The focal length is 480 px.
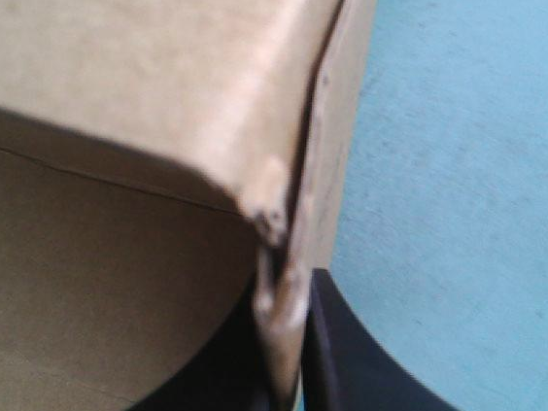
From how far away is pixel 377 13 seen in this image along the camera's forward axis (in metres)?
0.351

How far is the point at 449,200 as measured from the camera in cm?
31.1

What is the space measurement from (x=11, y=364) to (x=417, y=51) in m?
0.311

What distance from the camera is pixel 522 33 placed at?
35.3cm

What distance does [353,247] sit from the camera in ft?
0.978

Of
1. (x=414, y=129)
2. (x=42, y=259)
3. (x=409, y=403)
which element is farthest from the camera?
(x=414, y=129)

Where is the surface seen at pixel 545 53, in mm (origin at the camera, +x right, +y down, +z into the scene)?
(201, -112, 348)

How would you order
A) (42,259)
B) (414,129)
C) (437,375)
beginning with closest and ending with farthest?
(42,259), (437,375), (414,129)

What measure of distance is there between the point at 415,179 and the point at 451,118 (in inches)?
2.15

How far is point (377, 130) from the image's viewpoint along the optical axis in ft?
1.059

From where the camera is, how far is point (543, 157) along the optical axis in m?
0.323

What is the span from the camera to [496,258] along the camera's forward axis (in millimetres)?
301

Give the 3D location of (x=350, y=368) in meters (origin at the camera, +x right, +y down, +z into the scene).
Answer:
(0.012, 0.026, 0.078)

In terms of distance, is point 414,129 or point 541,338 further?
point 414,129

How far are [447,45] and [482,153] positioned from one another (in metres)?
0.087

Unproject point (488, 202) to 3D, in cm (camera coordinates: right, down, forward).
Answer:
(14.0, -0.2, 31.2)

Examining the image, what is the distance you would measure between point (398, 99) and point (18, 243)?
247 millimetres

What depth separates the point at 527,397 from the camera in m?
0.279

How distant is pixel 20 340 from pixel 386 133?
240mm

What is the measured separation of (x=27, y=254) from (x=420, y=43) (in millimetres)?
288

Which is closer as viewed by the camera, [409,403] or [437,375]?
[409,403]

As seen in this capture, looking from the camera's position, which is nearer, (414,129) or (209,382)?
(209,382)

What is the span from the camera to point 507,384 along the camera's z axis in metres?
0.280
